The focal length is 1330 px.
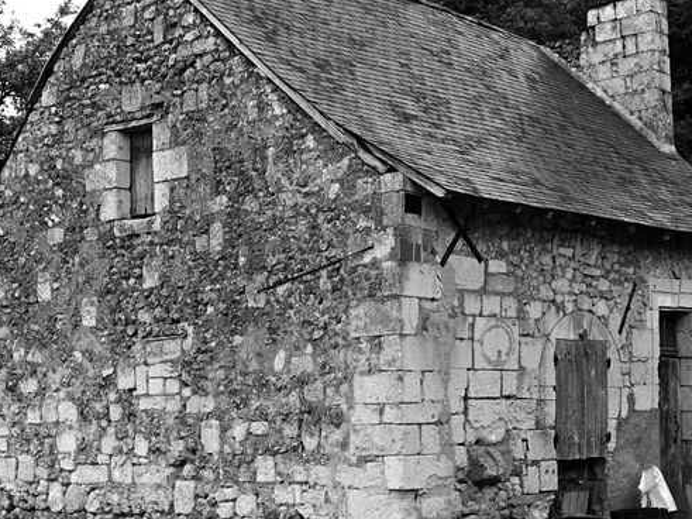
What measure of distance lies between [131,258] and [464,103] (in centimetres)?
410

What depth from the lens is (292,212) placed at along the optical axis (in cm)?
1278

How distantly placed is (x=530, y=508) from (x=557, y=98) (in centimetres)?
624

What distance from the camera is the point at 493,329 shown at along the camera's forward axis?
42.3 feet

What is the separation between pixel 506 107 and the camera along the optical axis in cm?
1573

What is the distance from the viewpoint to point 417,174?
39.0ft

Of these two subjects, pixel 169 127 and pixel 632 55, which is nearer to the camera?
pixel 169 127

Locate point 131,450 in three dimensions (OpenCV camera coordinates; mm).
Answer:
(-2249, 2005, 13950)

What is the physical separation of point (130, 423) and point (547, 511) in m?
4.42

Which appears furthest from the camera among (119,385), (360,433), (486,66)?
(486,66)

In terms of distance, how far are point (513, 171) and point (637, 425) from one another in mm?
3396

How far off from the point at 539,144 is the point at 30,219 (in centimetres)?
592

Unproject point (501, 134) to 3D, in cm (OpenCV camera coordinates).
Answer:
(171, -138, 1470)

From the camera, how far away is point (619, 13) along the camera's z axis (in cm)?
1885

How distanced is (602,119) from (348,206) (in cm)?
657

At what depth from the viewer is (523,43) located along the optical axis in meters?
19.0

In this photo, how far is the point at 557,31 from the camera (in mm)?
29870

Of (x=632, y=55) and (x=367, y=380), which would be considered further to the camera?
(x=632, y=55)

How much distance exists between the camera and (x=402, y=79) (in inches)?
575

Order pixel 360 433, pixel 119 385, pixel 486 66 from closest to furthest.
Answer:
pixel 360 433 < pixel 119 385 < pixel 486 66

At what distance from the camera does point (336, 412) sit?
1226cm

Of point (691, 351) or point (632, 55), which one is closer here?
point (691, 351)

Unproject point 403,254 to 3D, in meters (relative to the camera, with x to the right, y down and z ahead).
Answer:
(0.52, -0.04, 11.97)
